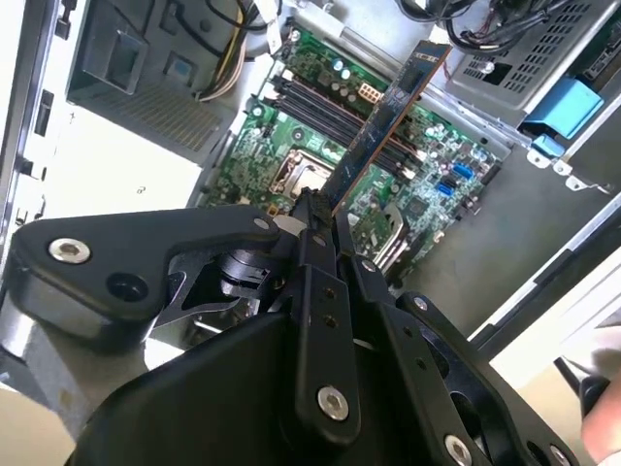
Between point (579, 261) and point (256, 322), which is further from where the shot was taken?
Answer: point (579, 261)
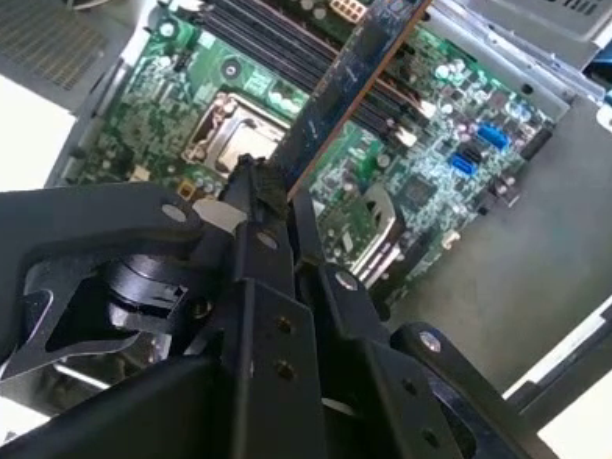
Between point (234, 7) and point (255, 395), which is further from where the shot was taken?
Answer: point (234, 7)
